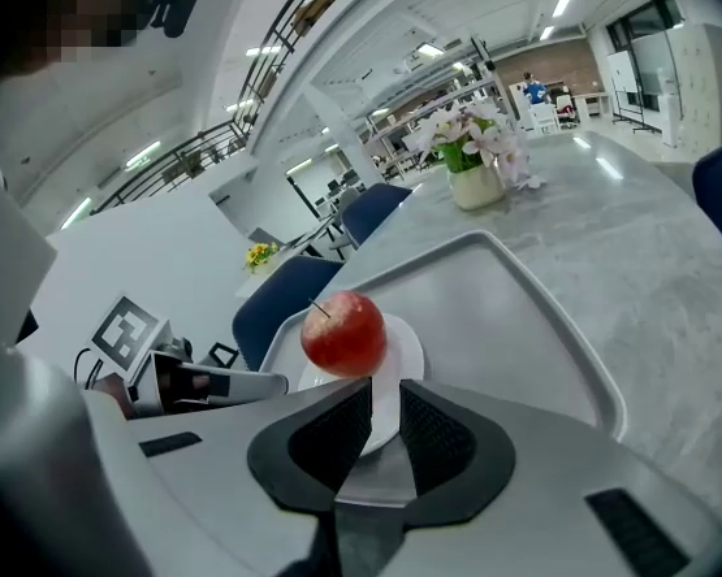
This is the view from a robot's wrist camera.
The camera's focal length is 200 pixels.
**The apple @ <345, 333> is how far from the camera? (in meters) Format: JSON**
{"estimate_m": 0.152}

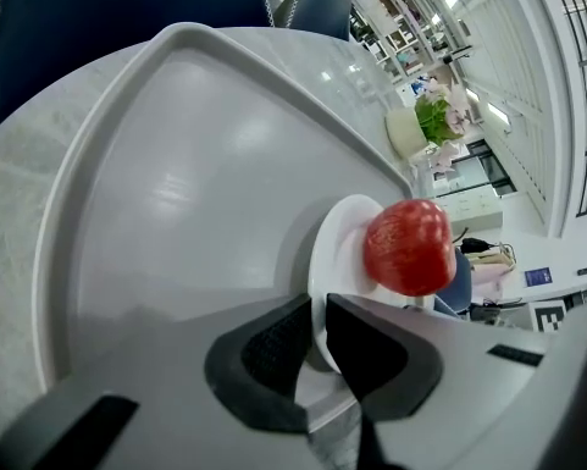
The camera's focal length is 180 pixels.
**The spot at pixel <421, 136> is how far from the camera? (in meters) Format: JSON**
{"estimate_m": 0.301}

